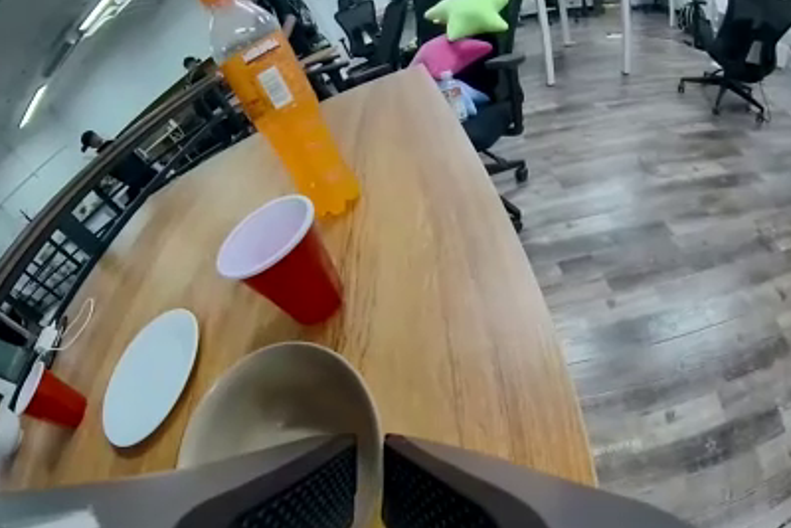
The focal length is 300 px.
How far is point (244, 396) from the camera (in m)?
0.143
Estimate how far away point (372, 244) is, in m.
0.264
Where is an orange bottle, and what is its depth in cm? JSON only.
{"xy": [258, 62], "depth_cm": 19.3}
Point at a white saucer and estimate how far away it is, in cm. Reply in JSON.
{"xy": [157, 364], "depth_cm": 27.6}
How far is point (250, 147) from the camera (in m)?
0.692
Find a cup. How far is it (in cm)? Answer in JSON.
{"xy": [287, 269], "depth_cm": 17.7}
